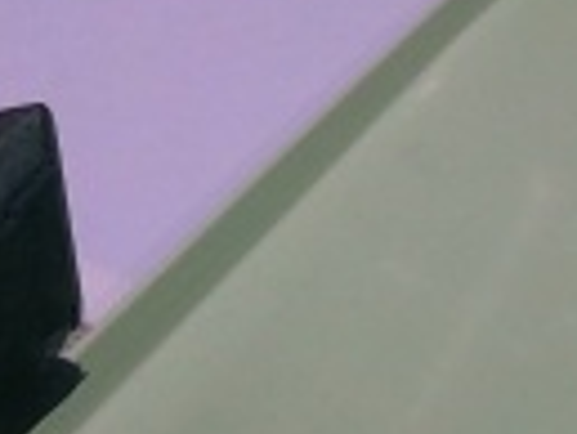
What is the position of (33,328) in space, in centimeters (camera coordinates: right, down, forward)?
(-2.1, 0.9, 8.7)

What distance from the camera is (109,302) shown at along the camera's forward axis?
0.252 metres

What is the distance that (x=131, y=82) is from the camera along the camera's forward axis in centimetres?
32.2

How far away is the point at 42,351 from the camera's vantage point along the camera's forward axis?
3.48 inches

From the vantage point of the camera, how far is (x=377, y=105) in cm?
28.8

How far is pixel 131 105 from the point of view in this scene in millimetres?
314

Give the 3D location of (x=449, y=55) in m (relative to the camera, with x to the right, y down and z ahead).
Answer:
(0.052, -0.052, 0.307)

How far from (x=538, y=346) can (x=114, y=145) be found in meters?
0.144

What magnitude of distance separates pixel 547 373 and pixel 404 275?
0.148 ft

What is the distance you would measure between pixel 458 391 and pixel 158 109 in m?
0.142

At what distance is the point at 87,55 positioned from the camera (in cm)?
33.7

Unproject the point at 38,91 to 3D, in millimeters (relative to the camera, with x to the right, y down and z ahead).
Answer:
(-78, -40, 325)

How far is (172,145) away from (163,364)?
0.279 feet

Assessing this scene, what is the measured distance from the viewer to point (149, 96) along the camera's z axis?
1.034 feet

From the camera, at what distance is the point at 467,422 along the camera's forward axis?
0.208 metres

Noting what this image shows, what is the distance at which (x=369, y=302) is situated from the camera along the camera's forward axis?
0.237m

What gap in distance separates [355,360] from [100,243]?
82mm
